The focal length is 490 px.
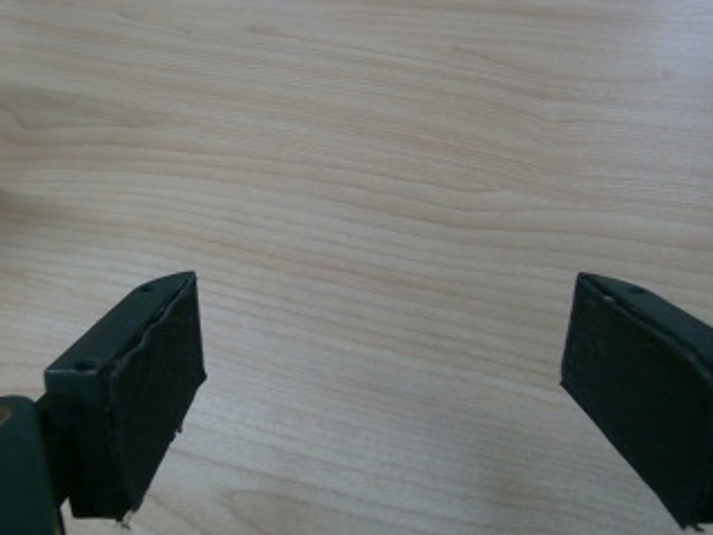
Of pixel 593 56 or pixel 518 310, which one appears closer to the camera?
pixel 518 310

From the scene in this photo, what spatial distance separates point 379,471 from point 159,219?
0.410 ft

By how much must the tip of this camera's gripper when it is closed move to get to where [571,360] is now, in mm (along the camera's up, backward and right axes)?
(-11, 18, 37)

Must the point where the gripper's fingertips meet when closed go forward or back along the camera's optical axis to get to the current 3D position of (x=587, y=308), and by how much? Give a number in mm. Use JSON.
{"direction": "back", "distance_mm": 24}

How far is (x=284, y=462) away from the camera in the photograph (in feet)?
0.43

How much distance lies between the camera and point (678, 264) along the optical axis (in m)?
0.16

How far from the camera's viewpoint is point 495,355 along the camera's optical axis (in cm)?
14.5

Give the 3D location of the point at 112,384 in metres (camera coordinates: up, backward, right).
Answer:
(-0.015, -0.062, -0.032)

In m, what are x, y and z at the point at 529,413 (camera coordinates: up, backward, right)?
(-0.040, -0.134, 0.047)

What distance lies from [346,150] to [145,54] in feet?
0.46

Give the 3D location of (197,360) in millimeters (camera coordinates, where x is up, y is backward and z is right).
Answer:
(-18, -94, -31)

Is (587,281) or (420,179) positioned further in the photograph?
(420,179)

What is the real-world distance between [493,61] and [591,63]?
0.04 metres

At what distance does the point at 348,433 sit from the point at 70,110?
0.21 m

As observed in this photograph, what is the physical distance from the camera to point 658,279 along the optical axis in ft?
0.52

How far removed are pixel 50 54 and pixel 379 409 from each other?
0.901 ft

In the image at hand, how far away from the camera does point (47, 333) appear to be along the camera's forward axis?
6.22 inches

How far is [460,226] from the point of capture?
17.5cm

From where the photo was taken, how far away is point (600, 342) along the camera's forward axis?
8.6 centimetres

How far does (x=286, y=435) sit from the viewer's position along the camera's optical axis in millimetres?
134

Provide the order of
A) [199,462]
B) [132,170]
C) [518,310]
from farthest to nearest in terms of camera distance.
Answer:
1. [132,170]
2. [518,310]
3. [199,462]

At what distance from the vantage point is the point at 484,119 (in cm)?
21.0

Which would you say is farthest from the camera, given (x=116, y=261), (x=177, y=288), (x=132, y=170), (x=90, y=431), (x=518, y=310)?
(x=132, y=170)

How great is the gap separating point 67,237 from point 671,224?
222mm

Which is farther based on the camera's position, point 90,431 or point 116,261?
point 116,261

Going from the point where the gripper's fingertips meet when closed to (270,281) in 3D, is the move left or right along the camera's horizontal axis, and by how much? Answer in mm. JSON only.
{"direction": "left", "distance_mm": 34}

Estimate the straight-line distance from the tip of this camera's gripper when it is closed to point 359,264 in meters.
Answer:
0.06
